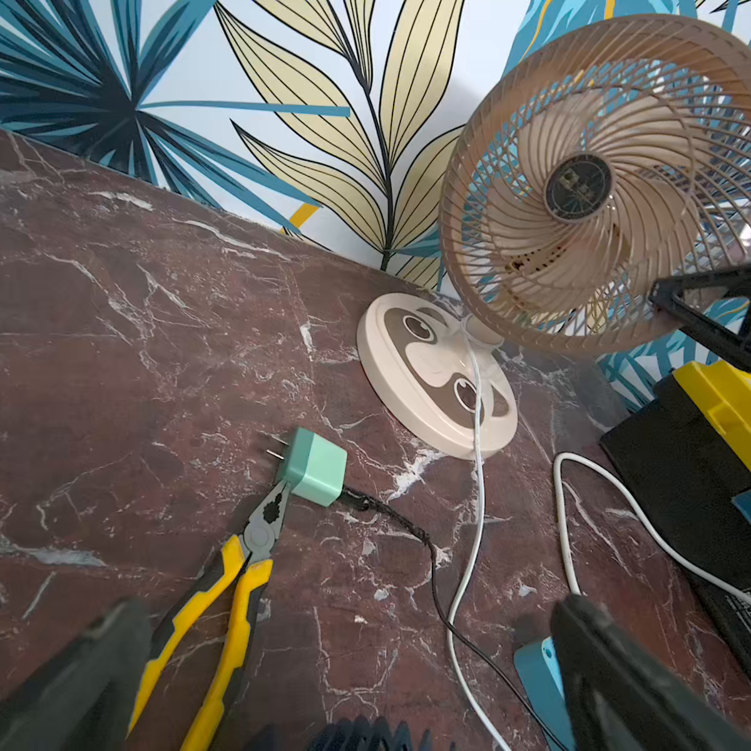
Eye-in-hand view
- If the gripper was sweeping rightward in the camera view to line up with the beige desk fan at <614, 183> and stopped now, which describes its error, overshot or stopped short?
- Stopped short.
- Camera's view: is leftward or rightward the way to push the pale-green plug adapter at <314, 465> so it ends up touching the light-blue power strip at <538, 669>?
- Rightward.
- If someone who confuses left with right were asked to point at the object on the right here, which would they point at, the pale-green plug adapter at <314, 465> or the light-blue power strip at <538, 669>?
- The pale-green plug adapter.
